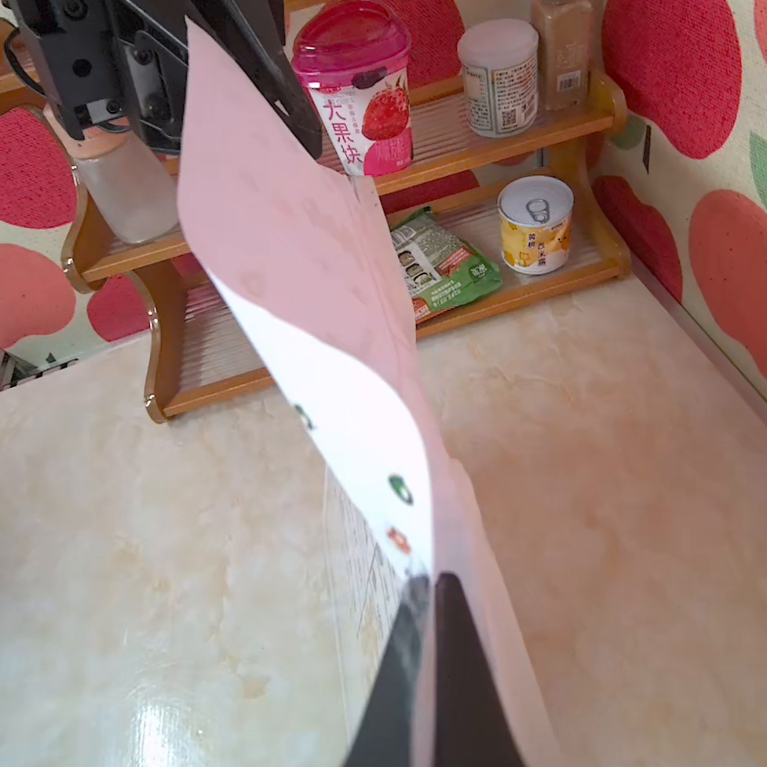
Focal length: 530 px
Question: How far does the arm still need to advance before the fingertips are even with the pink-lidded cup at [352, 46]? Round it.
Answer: 37 cm.

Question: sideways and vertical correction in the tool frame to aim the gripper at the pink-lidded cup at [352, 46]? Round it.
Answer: Left: 6 cm, up: 7 cm.

